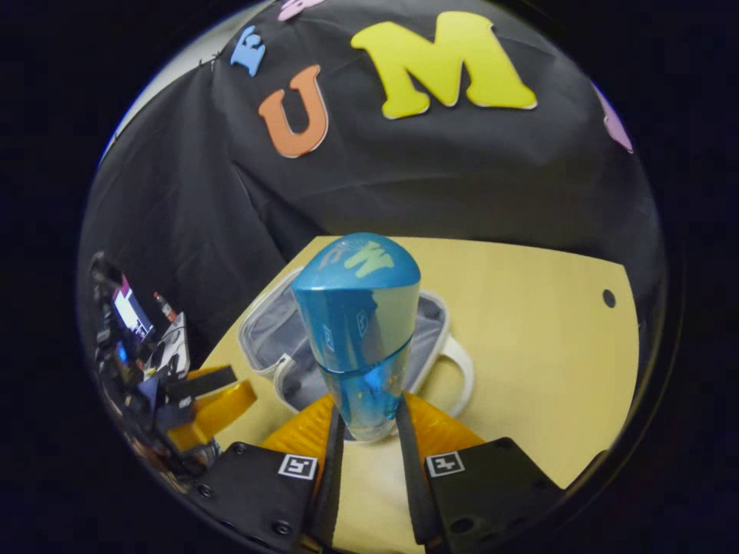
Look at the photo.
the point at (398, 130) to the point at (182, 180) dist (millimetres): 857
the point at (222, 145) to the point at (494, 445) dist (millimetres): 1045
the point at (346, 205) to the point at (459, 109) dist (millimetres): 494
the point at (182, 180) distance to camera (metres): 0.689
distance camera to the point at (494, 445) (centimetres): 6.7
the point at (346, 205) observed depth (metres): 0.762
